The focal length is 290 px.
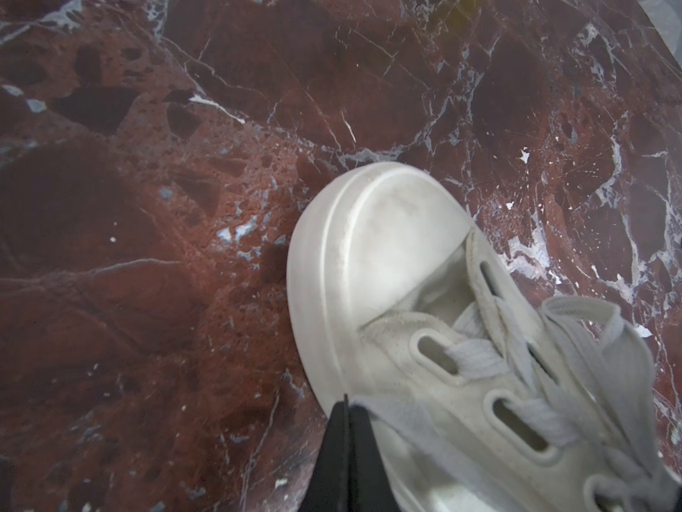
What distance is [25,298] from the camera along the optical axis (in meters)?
0.109

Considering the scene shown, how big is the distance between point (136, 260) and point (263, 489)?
102 millimetres

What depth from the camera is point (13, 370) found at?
103mm

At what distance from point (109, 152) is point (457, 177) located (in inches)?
7.57

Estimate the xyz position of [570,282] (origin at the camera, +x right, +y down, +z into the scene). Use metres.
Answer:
(0.169, 0.018, 0.206)

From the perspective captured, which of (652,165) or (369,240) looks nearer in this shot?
(369,240)

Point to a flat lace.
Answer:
(408, 421)

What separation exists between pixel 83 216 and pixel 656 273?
406mm

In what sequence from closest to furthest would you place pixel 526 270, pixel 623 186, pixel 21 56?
1. pixel 21 56
2. pixel 526 270
3. pixel 623 186

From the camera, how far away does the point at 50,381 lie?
0.106m

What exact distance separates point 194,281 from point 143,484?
71 mm

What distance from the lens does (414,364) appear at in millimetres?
99

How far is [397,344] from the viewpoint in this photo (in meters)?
0.100

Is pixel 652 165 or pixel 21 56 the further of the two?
pixel 652 165

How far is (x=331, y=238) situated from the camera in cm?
10.4

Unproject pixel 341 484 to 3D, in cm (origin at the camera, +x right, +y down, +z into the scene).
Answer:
(0.0, 4.7, 6.3)

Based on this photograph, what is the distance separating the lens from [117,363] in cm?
11.3

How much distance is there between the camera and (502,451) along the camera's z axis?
0.089 metres
